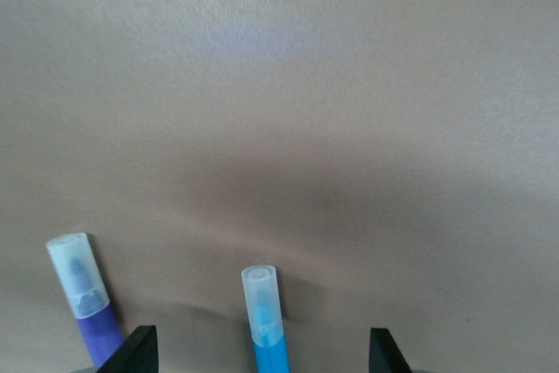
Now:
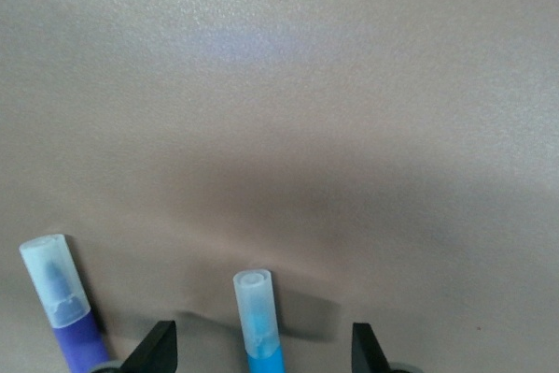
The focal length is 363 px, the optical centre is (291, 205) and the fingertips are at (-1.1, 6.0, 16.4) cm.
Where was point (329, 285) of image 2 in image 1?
[329, 278]
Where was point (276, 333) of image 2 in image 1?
[280, 323]
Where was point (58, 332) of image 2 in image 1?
[80, 322]
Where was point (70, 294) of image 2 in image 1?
[91, 288]
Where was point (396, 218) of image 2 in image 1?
[390, 218]
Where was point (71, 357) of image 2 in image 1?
[91, 346]
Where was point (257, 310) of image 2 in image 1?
[262, 302]
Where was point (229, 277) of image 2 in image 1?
[237, 270]
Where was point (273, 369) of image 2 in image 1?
[278, 356]
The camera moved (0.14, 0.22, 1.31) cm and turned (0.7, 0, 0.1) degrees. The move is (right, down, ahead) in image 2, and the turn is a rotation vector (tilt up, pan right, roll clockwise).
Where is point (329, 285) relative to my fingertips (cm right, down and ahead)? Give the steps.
Match in image 1: (329, 278)
Lens distortion: small
Without the rotation = (329, 278) rotated by (-0.7, 0, -0.1) degrees = (329, 283)
Shift in y = 283 - 285 = -2 px, too small to triangulate
Estimated depth ≈ 15.7 cm
Right of the camera = (x - centre x) · depth / focal length = (329 - 291) · 15.7 / 363 = 1.6 cm
Down from the camera = (y - centre y) · depth / focal length = (285 - 205) · 15.7 / 363 = 3.5 cm
Offset = (right, down, depth) - fingertips = (1.6, 3.5, 15.7) - (-1.1, 6.0, 16.4) = (2.7, -2.5, -0.7) cm
Between the fingers? no
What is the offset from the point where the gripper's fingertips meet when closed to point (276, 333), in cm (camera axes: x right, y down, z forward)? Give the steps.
Match in image 1: (280, 323)
Lens distortion: small
Without the rotation = (280, 323) rotated by (-0.7, 0, -0.1) degrees = (280, 328)
Shift in y = 328 - 333 = -5 px, too small to triangulate
Estimated depth ≈ 15.8 cm
Right of the camera = (x - centre x) · depth / focal length = (276 - 291) · 15.8 / 363 = -0.7 cm
Down from the camera = (y - centre y) · depth / focal length = (333 - 205) · 15.8 / 363 = 5.6 cm
Offset = (right, down, depth) - fingertips = (-0.7, 5.6, 15.8) - (-1.1, 6.0, 16.4) = (0.4, -0.4, -0.6) cm
Between the fingers? yes
